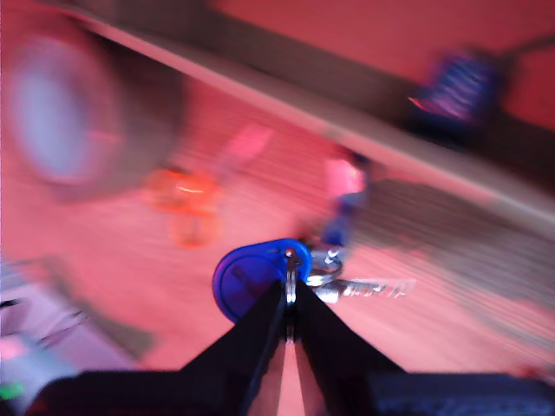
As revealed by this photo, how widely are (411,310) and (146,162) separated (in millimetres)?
172

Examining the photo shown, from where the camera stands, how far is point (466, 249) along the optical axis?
0.17 m

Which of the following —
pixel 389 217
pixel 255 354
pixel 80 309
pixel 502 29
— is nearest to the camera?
pixel 255 354

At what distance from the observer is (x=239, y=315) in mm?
129

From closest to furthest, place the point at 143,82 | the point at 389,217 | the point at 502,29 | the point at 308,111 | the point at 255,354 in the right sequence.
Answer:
the point at 255,354 → the point at 308,111 → the point at 502,29 → the point at 389,217 → the point at 143,82

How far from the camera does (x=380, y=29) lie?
0.575ft

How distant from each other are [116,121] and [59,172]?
0.07 m

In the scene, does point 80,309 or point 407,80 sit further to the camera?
point 80,309

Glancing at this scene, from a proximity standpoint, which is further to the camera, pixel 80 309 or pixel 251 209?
pixel 80 309

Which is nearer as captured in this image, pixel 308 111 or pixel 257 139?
pixel 308 111

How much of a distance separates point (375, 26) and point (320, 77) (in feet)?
0.11

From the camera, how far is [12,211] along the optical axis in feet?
1.25

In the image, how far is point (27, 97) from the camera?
24.6 centimetres

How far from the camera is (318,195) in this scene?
0.21m

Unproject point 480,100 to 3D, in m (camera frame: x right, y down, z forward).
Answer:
(0.068, -0.037, 0.137)

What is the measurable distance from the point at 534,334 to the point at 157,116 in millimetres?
215

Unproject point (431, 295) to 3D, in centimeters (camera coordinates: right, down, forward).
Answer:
(7.0, 4.1, 18.6)

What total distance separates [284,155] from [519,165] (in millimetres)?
109

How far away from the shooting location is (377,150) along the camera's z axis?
4.62 inches

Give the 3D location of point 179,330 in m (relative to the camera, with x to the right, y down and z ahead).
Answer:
(-0.074, 0.088, 0.284)

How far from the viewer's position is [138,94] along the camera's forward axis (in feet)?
0.70

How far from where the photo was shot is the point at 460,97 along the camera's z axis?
0.14 m

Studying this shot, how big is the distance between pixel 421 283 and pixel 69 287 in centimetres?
30.3
